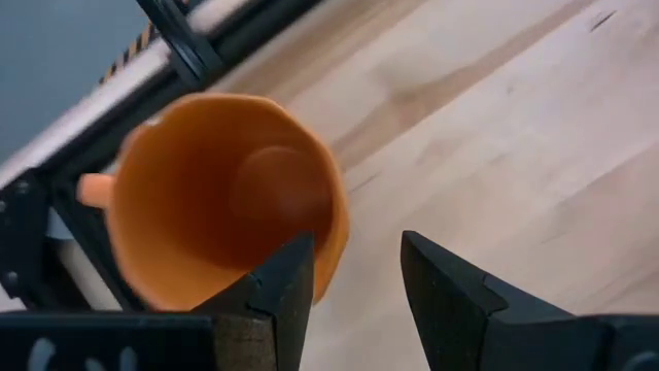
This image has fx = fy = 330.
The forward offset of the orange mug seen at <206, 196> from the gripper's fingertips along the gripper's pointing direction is 3.3 in.
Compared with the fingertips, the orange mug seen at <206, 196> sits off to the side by 3.3 in to the left.
